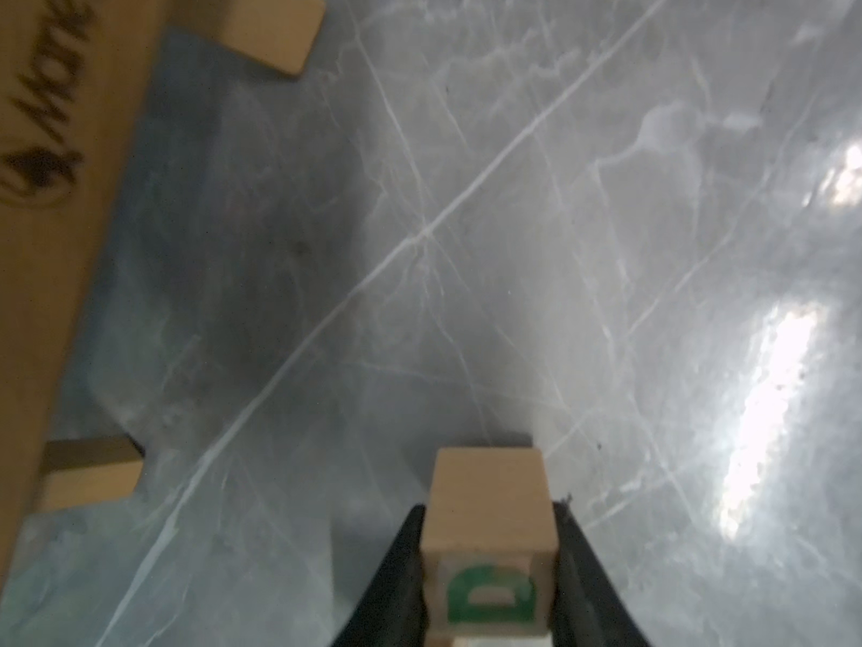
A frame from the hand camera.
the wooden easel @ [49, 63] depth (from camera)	5.0 centimeters
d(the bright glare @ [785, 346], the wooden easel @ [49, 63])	14.7 centimeters
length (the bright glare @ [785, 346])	6.3 centimeters
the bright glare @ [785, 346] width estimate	1.1 centimeters
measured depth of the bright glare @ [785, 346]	9.0 centimeters
